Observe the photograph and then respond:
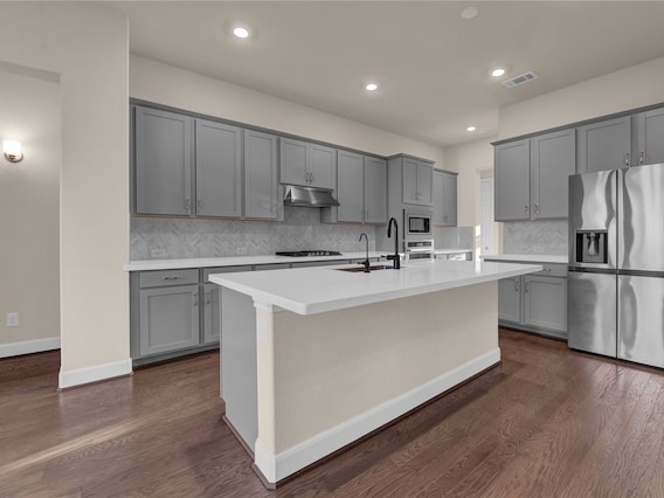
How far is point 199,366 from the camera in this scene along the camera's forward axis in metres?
3.05

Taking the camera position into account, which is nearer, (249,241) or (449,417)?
(449,417)

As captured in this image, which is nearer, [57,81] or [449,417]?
[449,417]

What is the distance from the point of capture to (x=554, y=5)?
267cm

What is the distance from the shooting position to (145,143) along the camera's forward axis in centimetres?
327

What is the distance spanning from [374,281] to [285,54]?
2.74 meters

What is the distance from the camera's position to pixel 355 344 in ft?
6.25

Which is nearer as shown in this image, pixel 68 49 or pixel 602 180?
pixel 68 49

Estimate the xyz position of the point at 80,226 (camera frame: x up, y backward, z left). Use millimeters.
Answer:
(175, -2655, 1947)

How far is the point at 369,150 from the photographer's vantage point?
5520mm

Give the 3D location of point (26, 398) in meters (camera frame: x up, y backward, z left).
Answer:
(-1.07, -2.46, 2.19)

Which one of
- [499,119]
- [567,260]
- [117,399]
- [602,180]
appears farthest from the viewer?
[499,119]

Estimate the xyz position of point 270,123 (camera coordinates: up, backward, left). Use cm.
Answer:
(160, -434, 78)

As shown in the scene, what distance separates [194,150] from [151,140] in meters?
0.40

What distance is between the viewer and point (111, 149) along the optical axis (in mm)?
2778

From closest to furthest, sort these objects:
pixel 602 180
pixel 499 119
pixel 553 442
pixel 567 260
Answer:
pixel 553 442 < pixel 602 180 < pixel 567 260 < pixel 499 119

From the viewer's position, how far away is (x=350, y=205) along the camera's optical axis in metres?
4.95

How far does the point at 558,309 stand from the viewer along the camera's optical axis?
12.2ft

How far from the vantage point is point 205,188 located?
11.9ft

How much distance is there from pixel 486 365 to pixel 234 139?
3413 millimetres

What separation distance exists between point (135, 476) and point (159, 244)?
8.13ft

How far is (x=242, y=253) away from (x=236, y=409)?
248 centimetres

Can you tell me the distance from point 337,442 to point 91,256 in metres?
2.33
